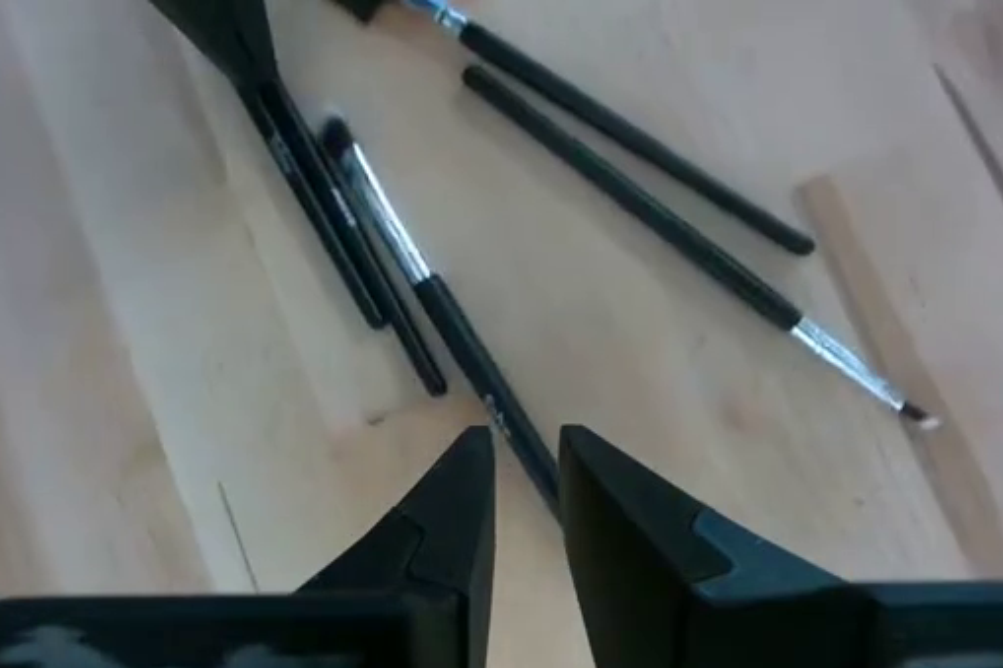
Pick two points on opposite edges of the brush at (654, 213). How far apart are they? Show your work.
Actual span ~ 14.3 cm
Opposite edges: (468, 69), (930, 429)
Span in pixels = sqrt((930 - 468)**2 + (429 - 69)**2) = 586 px
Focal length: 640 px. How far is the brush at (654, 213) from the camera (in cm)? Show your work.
Distance = focal length * actual span / span in pixels = 640 * 14.3 / 586 = 15.6 cm
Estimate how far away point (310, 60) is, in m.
0.17
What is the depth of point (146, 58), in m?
0.18
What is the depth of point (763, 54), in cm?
15.9
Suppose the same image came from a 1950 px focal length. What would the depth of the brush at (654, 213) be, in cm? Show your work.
Distance = focal length * actual span / span in pixels = 1950 * 14.3 / 586 = 47.6 cm
